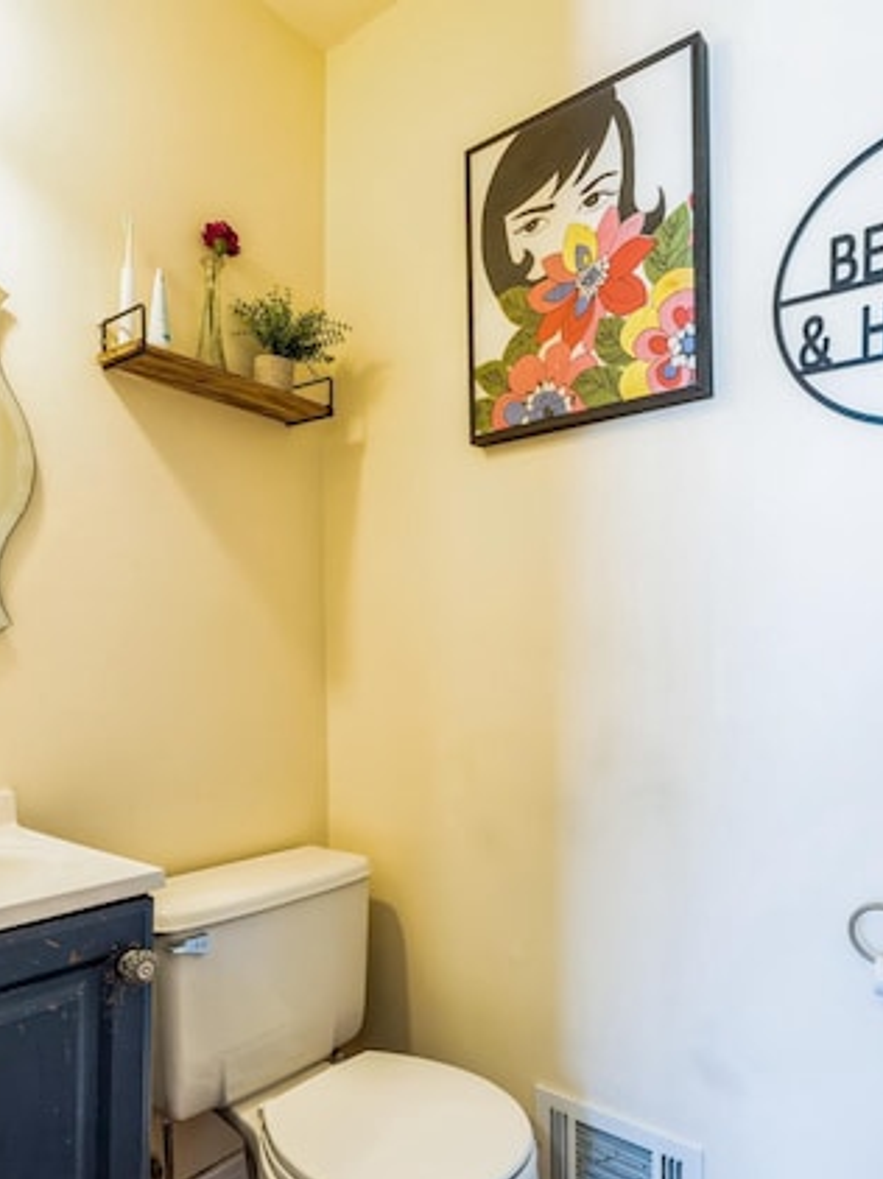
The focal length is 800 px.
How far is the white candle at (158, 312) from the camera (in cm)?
140.9
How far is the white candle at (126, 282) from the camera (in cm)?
142.8
